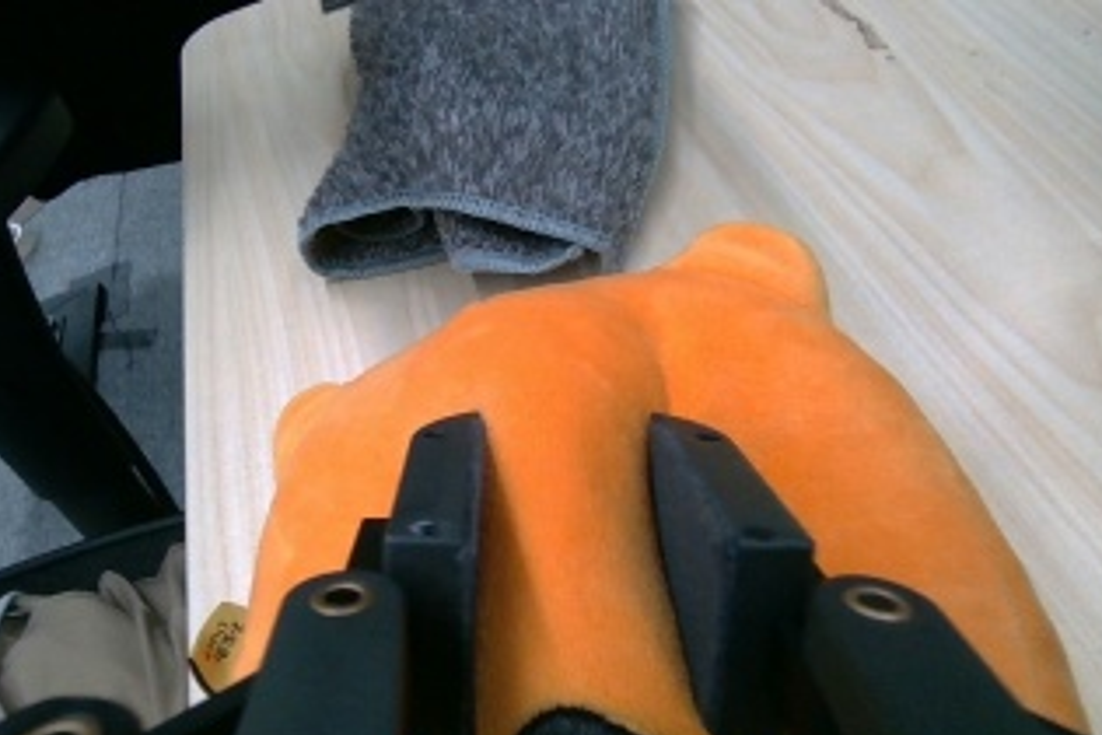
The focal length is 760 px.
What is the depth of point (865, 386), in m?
0.120
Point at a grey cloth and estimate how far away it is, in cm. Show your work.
Location: (502, 106)
Opposite edges: (344, 140), (662, 140)
Size in the image = 662 - 344 = 318 px
True size ≈ 10.0 cm
Distance from the camera = focal length * true size / size in the image = 760 * 10.0 / 318 = 23.9 cm
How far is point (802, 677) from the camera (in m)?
0.068
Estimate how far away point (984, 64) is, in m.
0.251
